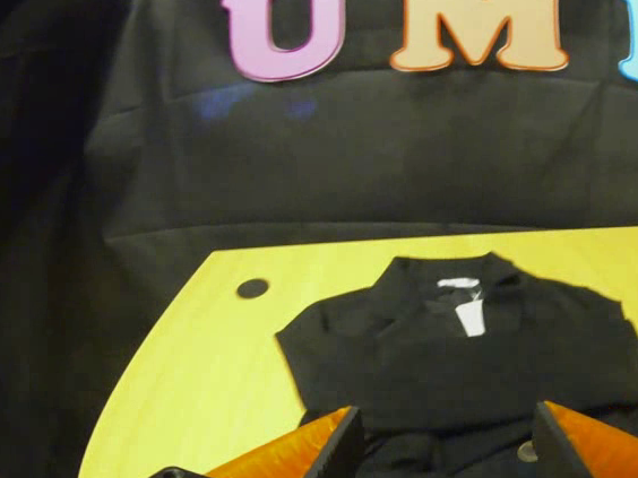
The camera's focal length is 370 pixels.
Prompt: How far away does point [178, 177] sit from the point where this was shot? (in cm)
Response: 81.6 centimeters

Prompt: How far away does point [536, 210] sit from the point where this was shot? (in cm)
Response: 63.6 centimeters

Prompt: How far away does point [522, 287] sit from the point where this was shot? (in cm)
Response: 37.3 centimeters

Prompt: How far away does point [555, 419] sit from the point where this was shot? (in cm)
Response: 9.1 centimeters

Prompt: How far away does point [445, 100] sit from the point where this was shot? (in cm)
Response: 59.1 centimeters

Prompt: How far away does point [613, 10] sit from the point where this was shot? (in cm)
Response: 37.3 centimeters

